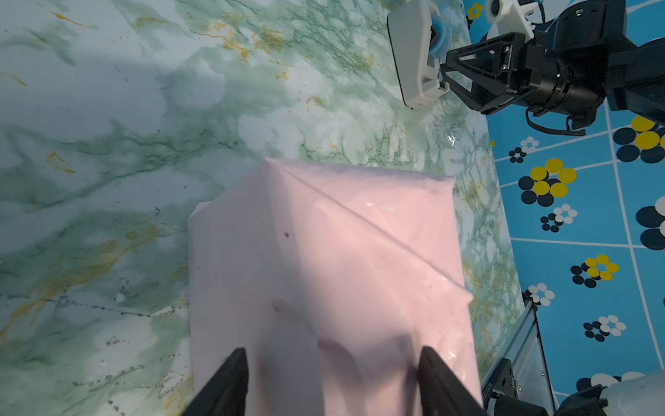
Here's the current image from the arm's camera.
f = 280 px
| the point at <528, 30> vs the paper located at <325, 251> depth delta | 26.8 centimeters |
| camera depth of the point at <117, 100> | 15.3 centimeters |
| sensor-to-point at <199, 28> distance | 18.9 centimeters |
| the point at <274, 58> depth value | 23.0 centimeters |
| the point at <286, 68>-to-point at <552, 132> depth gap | 29.0 centimeters |
